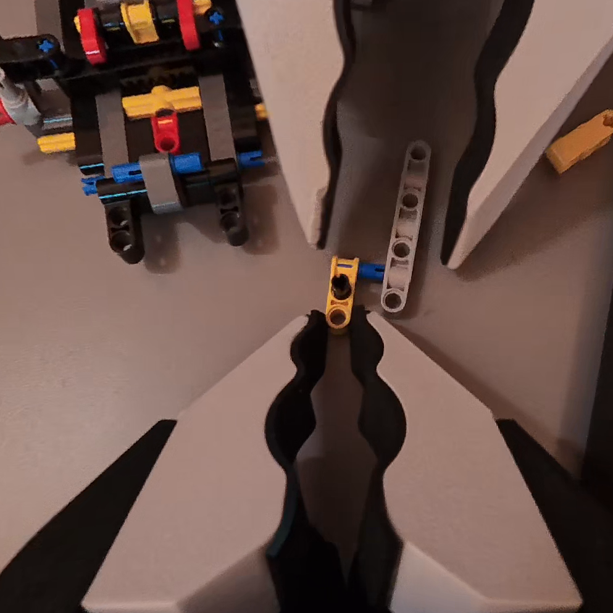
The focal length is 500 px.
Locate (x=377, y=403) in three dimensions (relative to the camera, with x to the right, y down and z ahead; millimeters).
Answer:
(15, 21, 100)

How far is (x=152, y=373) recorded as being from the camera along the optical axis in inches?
6.09

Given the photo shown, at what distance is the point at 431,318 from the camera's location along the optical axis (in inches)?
5.99

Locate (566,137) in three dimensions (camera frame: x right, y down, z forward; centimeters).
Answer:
(8.1, -5.0, 15.8)

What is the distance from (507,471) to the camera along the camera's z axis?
7.9cm

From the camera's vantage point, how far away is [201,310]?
0.523 ft

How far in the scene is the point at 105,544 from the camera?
0.229 ft

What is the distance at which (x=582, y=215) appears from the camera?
0.158m

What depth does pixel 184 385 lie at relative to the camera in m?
0.153

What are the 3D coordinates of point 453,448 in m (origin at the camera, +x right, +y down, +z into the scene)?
(0.027, 0.026, 0.085)

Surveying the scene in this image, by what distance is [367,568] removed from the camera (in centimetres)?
12.9

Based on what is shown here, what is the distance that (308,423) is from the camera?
0.344 feet

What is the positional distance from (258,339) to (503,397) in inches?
3.01
